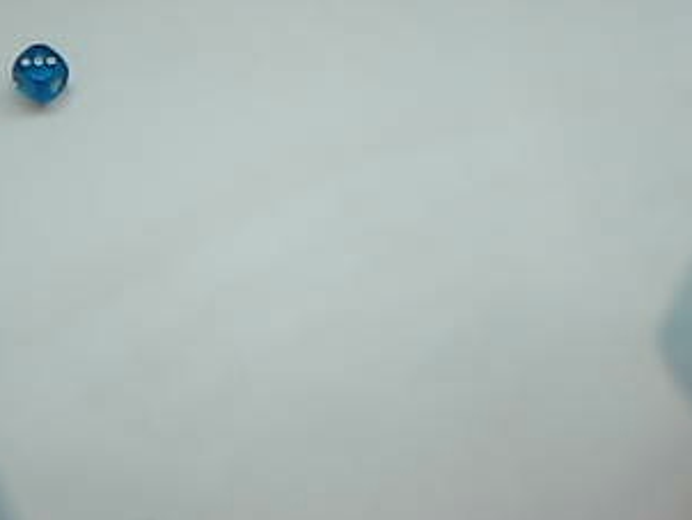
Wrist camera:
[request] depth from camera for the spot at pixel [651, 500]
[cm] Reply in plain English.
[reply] The spot at pixel [651, 500] appears at a camera distance of 27.0 cm.
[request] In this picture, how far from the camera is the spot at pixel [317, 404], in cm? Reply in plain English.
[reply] The distance from the camera to the spot at pixel [317, 404] is 26.2 cm.
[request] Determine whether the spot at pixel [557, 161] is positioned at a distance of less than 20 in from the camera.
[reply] yes
